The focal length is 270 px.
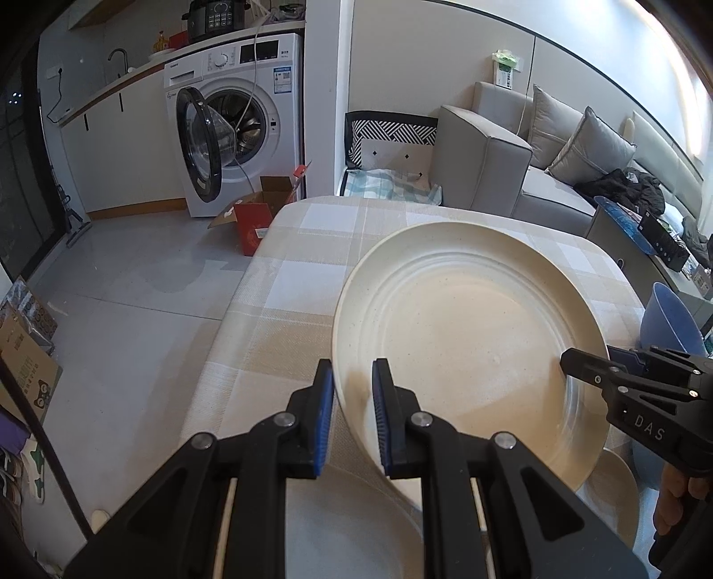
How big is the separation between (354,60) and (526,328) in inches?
62.22

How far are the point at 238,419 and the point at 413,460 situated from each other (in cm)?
17.4

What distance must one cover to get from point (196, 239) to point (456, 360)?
1266mm

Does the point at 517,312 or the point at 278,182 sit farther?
the point at 278,182

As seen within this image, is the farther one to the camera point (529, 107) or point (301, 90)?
point (529, 107)

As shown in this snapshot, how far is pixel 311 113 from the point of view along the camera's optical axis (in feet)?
2.909

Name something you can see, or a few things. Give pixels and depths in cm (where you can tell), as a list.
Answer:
- washing machine (240, 116): 86.4 cm
- large cream plate (469, 339): 16.0 cm
- grey sofa (492, 160): 73.7 cm
- smaller cream dish (616, 489)
- checked tablecloth (285, 284): 29.5 cm

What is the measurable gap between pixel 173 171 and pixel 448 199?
1425 mm

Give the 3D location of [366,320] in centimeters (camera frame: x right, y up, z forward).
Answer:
(0.7, -1.4, 15.4)

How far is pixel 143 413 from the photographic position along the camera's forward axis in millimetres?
555

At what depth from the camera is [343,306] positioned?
0.139 meters

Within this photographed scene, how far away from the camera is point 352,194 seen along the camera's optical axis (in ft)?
4.108

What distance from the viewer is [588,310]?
5.90 inches

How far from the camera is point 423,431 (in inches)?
2.76

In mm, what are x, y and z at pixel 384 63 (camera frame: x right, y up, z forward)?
(164, 1252, 1064)

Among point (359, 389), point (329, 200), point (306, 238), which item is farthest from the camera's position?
point (329, 200)

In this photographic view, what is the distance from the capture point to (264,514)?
0.041 meters

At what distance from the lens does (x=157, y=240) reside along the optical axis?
1.107m
